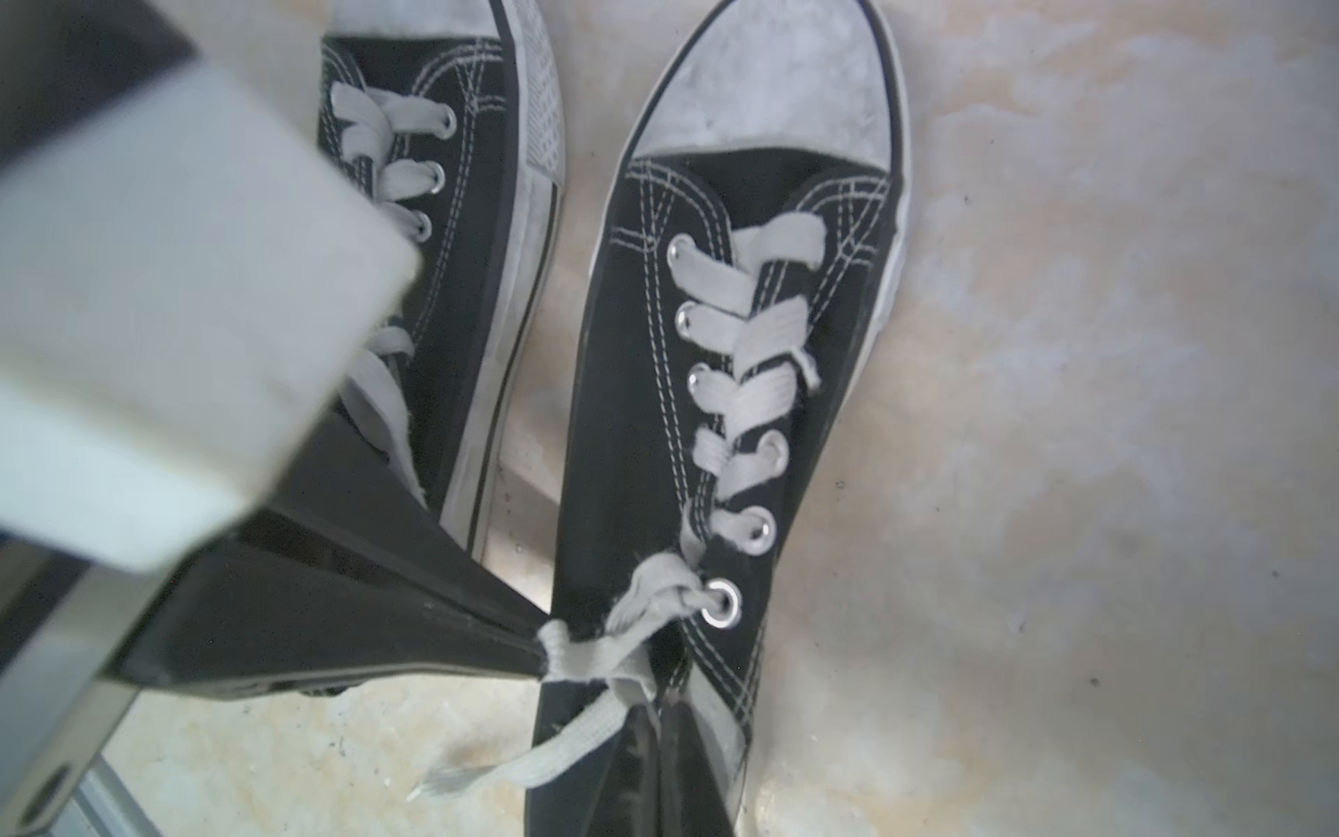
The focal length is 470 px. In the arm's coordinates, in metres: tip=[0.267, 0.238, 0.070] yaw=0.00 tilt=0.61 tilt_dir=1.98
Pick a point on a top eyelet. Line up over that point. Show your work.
Top eyelet: pixel (722, 601)
Spot straight below the gripper: (679, 678)
Error right in the image ≈ 0.011 m
Error up in the image ≈ 0.017 m
Image right, in the arm's axes = (cos(yaw), sin(yaw)) = (cos(0.00), sin(0.00)) = (1.000, 0.000)
Image up, in the arm's axes = (-sin(yaw), cos(yaw)) = (0.000, 1.000)
Move = error right × image right + error up × image up = 0.011 × (1.000, 0.000) + 0.017 × (0.000, 1.000) = (0.011, 0.017) m
Target = tip + move = (0.267, 0.238) + (0.011, 0.017) = (0.278, 0.255) m
Length of the move = √(0.011² + 0.017²) = 0.02025 m
Lined up to begin with (within 0.02 m)? 0.02025 ≥ 0.02, so no
